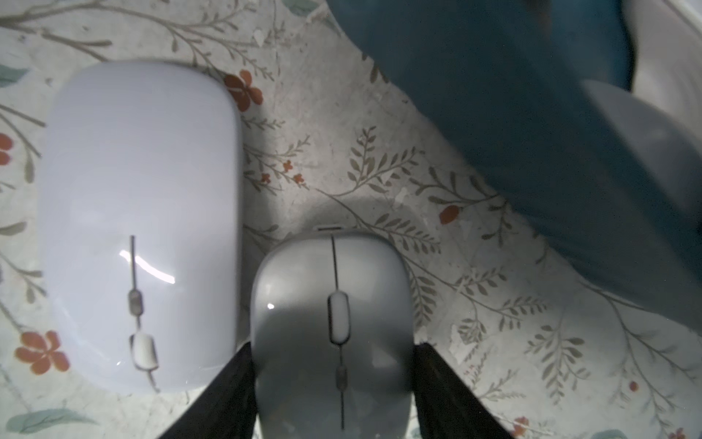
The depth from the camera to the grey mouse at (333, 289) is 0.080 m.
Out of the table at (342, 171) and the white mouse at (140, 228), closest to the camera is the white mouse.
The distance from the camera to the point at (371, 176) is 0.107 m.
